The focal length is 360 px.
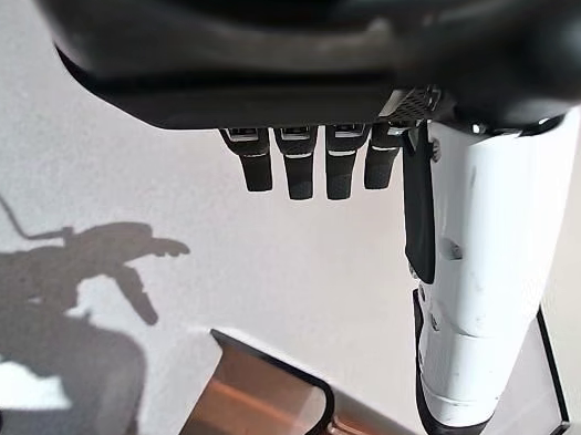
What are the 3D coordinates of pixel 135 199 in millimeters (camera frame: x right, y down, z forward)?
(-200, -22, 480)

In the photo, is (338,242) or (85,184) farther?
(338,242)

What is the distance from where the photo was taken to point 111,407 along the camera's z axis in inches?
16.38

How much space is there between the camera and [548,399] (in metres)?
1.064

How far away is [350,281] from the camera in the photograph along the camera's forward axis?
623 mm

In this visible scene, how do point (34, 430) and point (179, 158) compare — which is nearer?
point (34, 430)

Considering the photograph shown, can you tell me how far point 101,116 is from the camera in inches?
18.99

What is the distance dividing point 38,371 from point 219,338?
0.195 m

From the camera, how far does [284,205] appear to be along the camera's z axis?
59.5 centimetres

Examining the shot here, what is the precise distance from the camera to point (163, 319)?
462 millimetres

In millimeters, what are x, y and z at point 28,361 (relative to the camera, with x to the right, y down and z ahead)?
(-271, 150, 390)

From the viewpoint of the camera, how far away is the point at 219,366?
1.587 feet

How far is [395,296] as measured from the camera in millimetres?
669

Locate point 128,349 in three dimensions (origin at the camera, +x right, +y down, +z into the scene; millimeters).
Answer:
(-190, 157, 437)

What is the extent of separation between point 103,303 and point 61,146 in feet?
0.641

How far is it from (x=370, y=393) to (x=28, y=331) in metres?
0.481

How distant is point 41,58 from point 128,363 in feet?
1.271

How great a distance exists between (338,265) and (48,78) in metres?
0.483

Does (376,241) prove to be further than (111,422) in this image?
Yes

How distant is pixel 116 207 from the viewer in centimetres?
46.6

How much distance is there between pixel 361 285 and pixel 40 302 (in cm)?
45.9
